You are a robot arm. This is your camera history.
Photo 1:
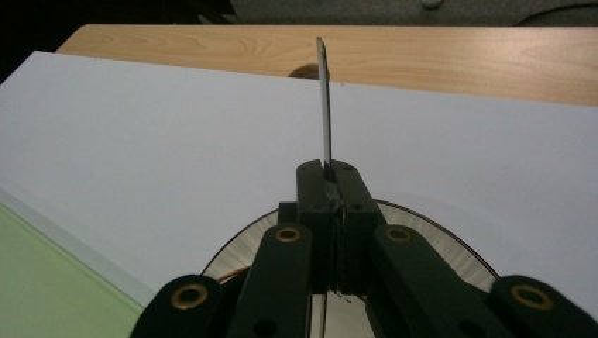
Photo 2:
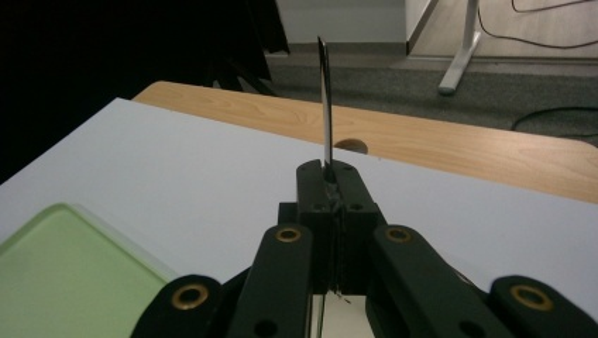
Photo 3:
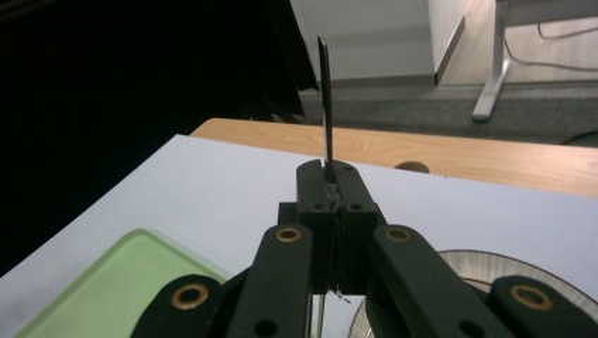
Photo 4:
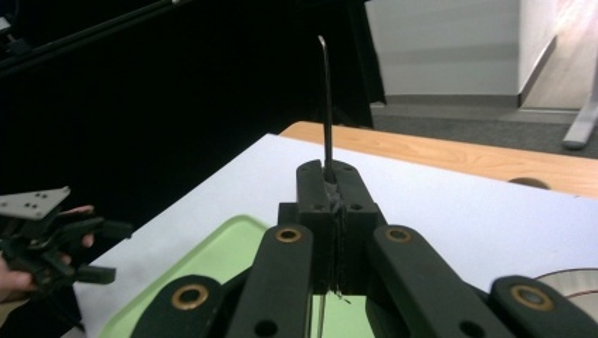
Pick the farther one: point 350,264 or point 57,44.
point 57,44
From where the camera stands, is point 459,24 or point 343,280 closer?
point 343,280
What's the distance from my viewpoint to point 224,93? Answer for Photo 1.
~0.315 meters
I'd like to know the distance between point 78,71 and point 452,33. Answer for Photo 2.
~1.815 meters
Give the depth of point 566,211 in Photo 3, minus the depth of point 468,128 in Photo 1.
0.074 meters
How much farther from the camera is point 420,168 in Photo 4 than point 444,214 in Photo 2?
0.193 meters
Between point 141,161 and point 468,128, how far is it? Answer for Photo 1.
~0.291 meters
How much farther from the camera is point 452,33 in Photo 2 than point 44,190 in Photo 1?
1.380 meters
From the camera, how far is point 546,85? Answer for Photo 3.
~1.424 meters
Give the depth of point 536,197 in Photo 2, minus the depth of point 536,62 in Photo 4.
-1.435 meters
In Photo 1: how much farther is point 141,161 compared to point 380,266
~0.237 meters
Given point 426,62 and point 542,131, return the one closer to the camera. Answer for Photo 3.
point 542,131
